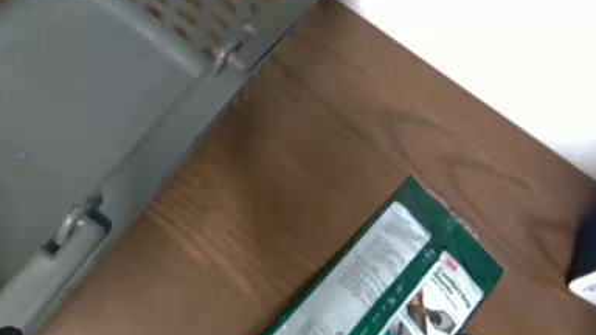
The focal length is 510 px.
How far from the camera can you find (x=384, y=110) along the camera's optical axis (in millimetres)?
581

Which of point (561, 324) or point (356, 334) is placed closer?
point (356, 334)

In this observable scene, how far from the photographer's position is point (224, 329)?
446 millimetres

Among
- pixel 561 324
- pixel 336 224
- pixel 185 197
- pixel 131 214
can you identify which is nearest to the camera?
pixel 131 214

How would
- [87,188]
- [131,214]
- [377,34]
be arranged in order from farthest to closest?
[377,34], [87,188], [131,214]

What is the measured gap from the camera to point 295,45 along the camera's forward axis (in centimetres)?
57.8

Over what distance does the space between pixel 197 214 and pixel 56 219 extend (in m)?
0.13

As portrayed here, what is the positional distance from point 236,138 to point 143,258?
153 millimetres

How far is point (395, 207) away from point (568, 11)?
9.48 inches

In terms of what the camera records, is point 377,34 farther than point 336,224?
Yes

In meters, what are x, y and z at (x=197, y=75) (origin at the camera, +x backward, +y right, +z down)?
(-0.514, -0.104, -0.095)

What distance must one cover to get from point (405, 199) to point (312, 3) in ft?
1.09

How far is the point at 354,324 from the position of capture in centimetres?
45.7

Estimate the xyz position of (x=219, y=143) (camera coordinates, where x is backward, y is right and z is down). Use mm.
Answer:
(-509, -80, -24)

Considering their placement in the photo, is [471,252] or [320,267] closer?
[320,267]

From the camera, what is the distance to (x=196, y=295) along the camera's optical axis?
449 mm

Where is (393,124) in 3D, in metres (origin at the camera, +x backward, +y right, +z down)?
(-0.578, 0.104, -0.047)

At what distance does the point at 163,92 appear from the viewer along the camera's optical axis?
0.50m

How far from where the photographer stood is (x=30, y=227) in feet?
1.37

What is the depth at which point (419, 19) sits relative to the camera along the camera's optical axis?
58.6cm

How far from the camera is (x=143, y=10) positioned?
507 millimetres

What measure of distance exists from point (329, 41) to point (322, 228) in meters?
0.22

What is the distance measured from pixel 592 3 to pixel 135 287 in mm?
479
